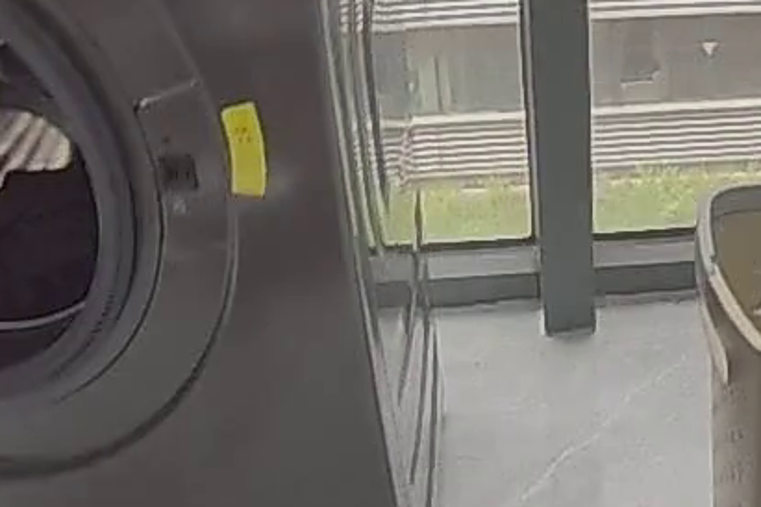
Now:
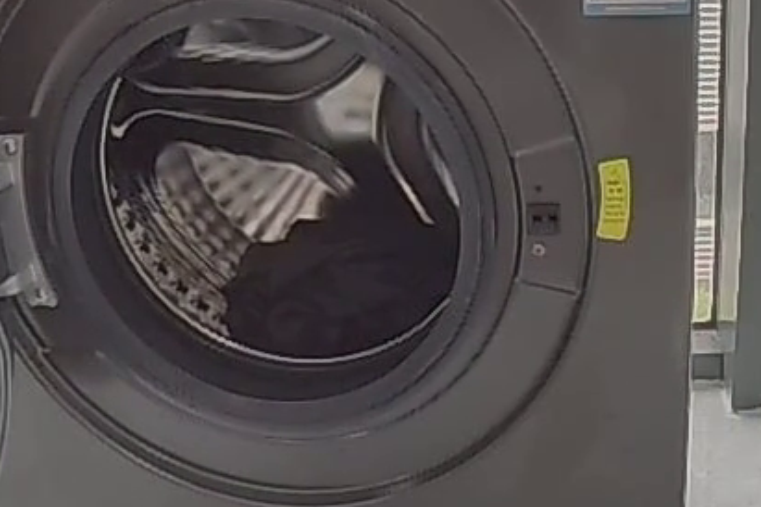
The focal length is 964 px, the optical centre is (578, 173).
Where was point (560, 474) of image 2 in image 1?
[251, 442]
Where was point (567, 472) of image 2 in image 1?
[258, 440]
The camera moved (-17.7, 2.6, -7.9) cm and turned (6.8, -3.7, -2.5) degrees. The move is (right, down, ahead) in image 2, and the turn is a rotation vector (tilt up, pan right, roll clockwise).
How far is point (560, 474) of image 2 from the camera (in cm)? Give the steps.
Match in image 1: (251, 442)
Lens distortion: too large to triangulate
Depth ≈ 68.9 cm
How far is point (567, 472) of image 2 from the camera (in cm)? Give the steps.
Match in image 1: (258, 440)
Lens distortion: too large to triangulate
Depth ≈ 68.8 cm
